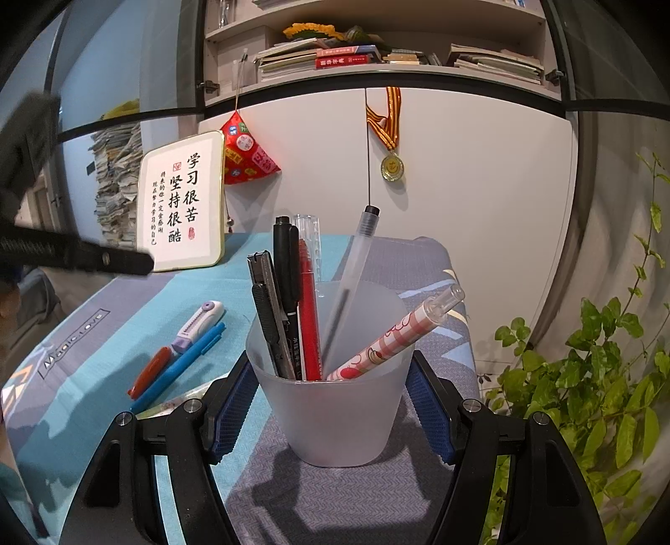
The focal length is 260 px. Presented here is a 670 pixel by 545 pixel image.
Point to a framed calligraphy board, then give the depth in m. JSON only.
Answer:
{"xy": [184, 201], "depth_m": 0.369}

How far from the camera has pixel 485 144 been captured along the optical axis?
435mm

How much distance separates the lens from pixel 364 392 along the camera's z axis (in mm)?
86

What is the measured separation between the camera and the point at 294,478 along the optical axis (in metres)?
0.125

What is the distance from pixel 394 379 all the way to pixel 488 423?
0.132ft

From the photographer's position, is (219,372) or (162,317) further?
(162,317)

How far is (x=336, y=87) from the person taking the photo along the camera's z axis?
489 mm

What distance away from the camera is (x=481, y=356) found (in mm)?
709

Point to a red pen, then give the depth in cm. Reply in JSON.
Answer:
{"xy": [309, 319], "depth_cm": 12.6}

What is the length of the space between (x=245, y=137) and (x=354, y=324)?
0.584 m

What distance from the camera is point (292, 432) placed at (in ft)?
0.364

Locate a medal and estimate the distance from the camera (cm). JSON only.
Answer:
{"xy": [392, 168], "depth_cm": 52.3}

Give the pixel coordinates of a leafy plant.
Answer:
[595,377]

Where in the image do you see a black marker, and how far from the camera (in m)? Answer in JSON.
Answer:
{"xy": [287, 260], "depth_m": 0.120}

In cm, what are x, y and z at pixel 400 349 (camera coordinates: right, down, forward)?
(2.6, 2.4, 9.5)

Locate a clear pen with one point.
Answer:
(356,260)

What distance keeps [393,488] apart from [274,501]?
0.233 feet

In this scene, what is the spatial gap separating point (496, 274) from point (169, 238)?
732mm

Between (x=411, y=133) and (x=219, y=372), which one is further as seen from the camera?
(x=411, y=133)

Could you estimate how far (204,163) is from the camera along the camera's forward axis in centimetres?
36.3

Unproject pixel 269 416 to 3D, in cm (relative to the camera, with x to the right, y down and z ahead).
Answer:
(-4.6, 9.4, 16.6)

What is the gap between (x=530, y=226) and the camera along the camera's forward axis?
0.483 meters

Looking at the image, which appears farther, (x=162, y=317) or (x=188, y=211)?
(x=188, y=211)
